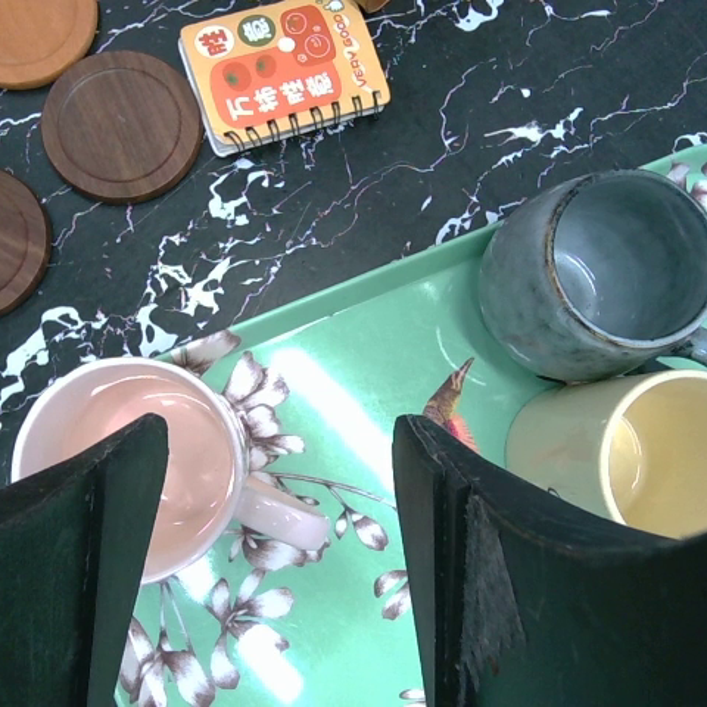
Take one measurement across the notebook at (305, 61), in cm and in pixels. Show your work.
Real size ~ 10.6 cm
Opposite edges: (196, 93), (371, 43)
Size in the image = sqrt((371 - 196)**2 + (93 - 43)**2) = 182 px
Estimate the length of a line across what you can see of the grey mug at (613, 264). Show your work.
Real size ~ 8.9 cm
Opposite edges: (613, 375), (614, 172)
Size in the image = sqrt((614 - 613)**2 + (375 - 172)**2) = 203 px
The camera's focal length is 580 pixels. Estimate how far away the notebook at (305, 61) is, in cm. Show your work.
Depth = focal length * real size / size in the image = 580 * 10.6 / 182 = 33.8 cm
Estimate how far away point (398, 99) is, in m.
0.34
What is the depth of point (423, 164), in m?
0.34
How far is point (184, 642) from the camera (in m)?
0.30
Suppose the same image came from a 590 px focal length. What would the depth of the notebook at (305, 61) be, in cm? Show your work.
Depth = focal length * real size / size in the image = 590 * 10.6 / 182 = 34.4 cm
